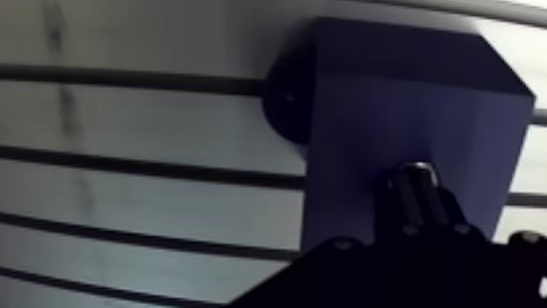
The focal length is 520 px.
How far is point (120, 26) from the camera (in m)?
0.224
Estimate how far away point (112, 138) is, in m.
0.254
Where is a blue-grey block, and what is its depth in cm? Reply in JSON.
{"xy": [422, 99], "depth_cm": 16.4}
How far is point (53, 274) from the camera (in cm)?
30.4
